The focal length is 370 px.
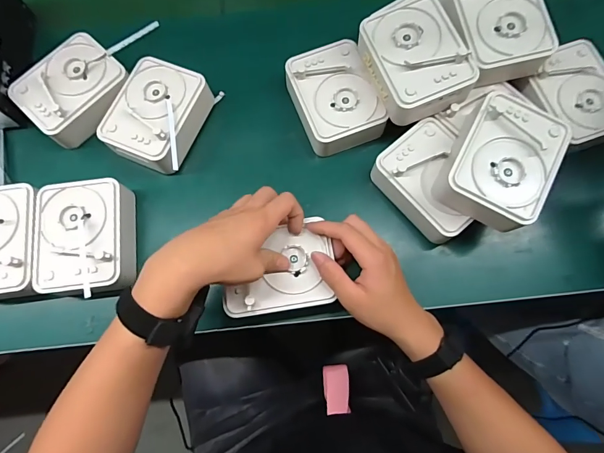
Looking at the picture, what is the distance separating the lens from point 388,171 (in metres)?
0.427

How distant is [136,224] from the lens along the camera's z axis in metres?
0.466

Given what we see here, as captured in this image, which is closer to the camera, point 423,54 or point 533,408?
point 423,54

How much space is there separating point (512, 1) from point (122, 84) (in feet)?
1.557

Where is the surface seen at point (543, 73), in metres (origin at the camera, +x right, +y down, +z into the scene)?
(0.288, -0.183, 0.445)

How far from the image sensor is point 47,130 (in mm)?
453

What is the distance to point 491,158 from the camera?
0.380m

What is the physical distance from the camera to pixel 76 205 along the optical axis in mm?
427

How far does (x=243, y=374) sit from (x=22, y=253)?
1.121 ft

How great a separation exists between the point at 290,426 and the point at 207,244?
0.315 metres

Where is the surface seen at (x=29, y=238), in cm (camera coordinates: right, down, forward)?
(-30.6, 1.4, 41.8)

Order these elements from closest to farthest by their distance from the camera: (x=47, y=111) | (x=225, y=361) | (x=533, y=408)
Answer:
(x=47, y=111)
(x=225, y=361)
(x=533, y=408)

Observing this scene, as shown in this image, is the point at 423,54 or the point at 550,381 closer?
the point at 423,54

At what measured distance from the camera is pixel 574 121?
0.440m

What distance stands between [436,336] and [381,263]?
97mm

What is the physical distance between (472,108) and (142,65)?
1.339 ft

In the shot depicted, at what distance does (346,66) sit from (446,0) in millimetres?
138

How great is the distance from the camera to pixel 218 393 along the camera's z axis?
1.792 ft

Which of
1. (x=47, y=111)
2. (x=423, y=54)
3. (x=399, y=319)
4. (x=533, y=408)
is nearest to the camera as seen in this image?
(x=399, y=319)

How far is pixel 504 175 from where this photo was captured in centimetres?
37.7

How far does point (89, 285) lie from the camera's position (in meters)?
0.382

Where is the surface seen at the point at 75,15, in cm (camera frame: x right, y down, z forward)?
(-35.5, -33.1, 58.2)

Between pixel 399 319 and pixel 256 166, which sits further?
pixel 256 166
